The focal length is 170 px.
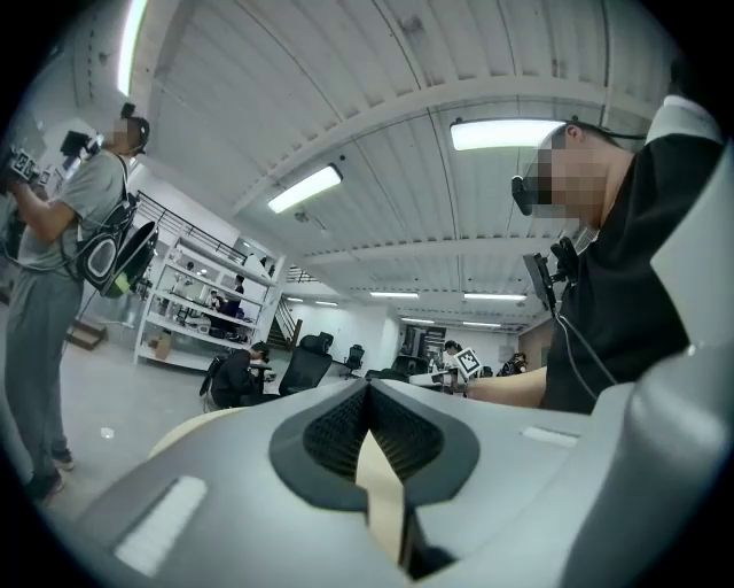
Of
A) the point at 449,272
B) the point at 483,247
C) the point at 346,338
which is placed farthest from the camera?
the point at 346,338

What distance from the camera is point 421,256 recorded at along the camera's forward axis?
3.05 metres

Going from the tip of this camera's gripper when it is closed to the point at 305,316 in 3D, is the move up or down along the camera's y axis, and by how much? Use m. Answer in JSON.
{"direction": "down", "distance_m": 0.970}

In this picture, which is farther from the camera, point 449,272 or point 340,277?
point 340,277

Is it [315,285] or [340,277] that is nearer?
[340,277]

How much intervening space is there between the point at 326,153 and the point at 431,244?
6.376 ft

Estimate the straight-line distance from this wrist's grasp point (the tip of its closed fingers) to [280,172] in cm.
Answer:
228.5

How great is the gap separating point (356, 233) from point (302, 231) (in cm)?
107.0

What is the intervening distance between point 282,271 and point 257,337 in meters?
1.49

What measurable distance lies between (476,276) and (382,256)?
1.97 m

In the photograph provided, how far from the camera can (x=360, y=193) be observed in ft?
6.59

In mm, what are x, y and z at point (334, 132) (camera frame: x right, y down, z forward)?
(-276, -1375, 1155)

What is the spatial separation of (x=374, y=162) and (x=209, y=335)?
337.1 centimetres

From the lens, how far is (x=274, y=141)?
1.39m

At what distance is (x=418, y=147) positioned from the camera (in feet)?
4.22

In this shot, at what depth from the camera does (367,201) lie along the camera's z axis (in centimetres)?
211.6

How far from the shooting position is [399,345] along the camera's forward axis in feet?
22.57

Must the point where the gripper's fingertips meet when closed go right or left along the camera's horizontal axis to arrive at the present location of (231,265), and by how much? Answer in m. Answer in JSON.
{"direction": "left", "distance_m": 2.307}

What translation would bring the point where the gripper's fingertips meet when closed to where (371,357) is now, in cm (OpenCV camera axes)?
(14.3, 214.4, 553.1)

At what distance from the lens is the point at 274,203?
189.4cm

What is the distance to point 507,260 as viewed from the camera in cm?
241.5

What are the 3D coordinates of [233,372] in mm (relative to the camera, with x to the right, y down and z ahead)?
(-1385, 831, 1444)

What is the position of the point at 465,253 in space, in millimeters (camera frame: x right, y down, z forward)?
(1524, -615, 2434)

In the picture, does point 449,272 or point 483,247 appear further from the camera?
point 449,272

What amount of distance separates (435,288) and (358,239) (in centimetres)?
246.6

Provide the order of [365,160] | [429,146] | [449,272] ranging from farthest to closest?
[449,272], [365,160], [429,146]

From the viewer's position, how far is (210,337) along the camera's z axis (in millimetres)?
2137
